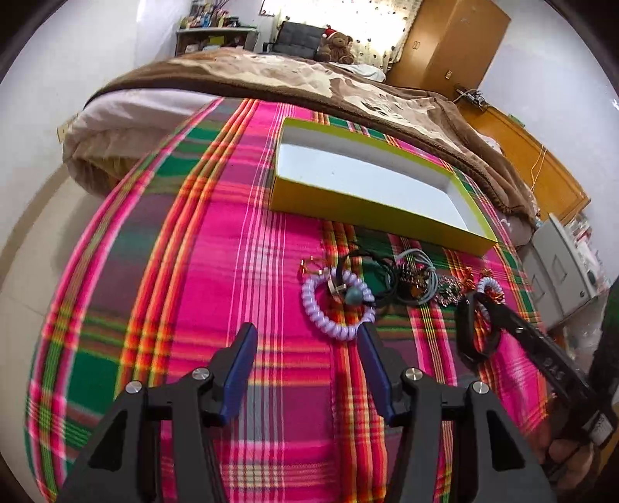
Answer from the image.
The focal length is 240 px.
**Question:** Report the point-to-point distance between the surface at x=186, y=115 and the surface at x=160, y=186. Answer in inches. Digits only.
**Answer:** 14.0

**Question:** How far off is the surface at x=382, y=79 from whoever took this picture? Answer in inches. Digits only.
**Answer:** 68.0

**Question:** Do you think the surface at x=160, y=186 or the surface at x=141, y=255 is closer to the camera?
**Answer:** surface at x=141, y=255

**Question:** What's the depth to the surface at x=186, y=115? Answer in inches. Digits only.
**Answer:** 15.4

